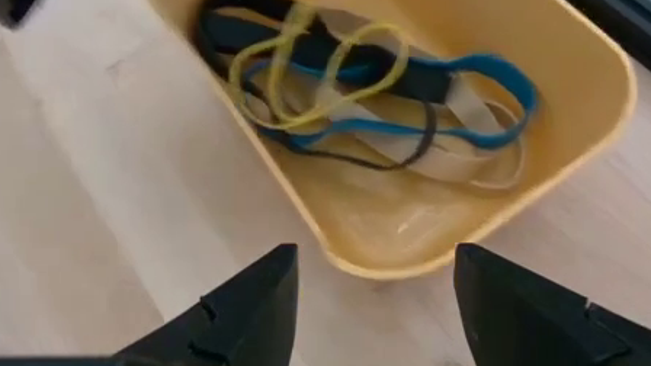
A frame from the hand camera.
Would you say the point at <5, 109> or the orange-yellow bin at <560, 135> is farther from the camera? The point at <5, 109> is further away.
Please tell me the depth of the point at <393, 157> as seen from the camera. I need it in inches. The point at <393, 157> sits about 9.5 inches away.
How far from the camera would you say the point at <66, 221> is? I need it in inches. 10.4 inches or so.
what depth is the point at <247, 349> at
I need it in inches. The camera is 2.6 inches from the point at <247, 349>.
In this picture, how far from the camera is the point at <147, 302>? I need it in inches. The camera is 9.6 inches from the point at <147, 302>.
